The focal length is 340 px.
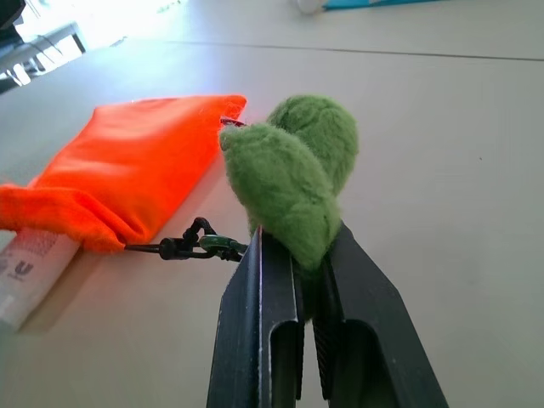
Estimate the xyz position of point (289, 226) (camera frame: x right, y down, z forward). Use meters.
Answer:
(0.004, 0.005, 0.068)

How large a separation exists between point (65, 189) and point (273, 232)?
0.188 meters

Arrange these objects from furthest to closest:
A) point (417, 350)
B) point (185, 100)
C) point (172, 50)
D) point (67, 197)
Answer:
1. point (172, 50)
2. point (185, 100)
3. point (67, 197)
4. point (417, 350)

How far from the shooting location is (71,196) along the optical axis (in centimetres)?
20.5

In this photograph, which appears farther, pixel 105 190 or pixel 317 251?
pixel 105 190

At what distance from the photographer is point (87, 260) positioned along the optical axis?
0.238m

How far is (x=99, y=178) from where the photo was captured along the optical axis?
21.9 centimetres

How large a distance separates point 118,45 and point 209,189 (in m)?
0.613

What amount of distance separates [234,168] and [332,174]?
24 mm

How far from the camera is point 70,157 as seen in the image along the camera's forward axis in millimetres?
258

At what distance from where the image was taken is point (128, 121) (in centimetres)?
28.6

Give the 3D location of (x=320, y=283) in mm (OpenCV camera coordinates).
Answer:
(11, 16, 69)

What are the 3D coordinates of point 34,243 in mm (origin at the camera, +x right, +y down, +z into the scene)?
(-146, 25, 208)

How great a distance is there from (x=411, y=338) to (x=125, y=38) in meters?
0.820

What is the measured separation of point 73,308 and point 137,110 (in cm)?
17.6

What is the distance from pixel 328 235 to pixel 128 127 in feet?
0.821

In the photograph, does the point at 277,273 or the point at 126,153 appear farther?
the point at 126,153

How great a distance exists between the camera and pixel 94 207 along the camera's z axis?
0.673 ft

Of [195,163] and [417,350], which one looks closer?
[417,350]

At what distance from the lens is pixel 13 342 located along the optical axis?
20.6 centimetres

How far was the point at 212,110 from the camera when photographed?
27.2 centimetres

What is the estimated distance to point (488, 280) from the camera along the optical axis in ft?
0.463

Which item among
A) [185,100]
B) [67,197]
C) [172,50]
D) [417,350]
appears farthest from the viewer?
[172,50]
